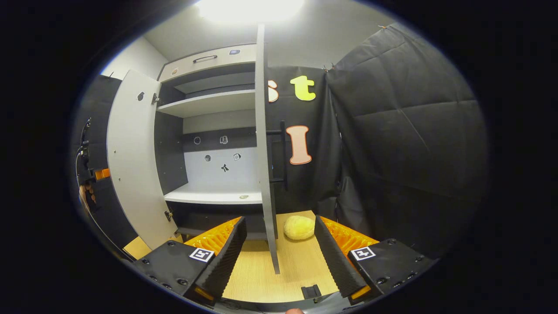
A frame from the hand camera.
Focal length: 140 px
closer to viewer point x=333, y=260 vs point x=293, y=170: Point x=333, y=260
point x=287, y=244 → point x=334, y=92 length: 1215mm
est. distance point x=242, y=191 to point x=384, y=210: 784mm
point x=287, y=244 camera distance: 584mm
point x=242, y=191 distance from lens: 642mm
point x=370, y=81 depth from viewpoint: 526mm
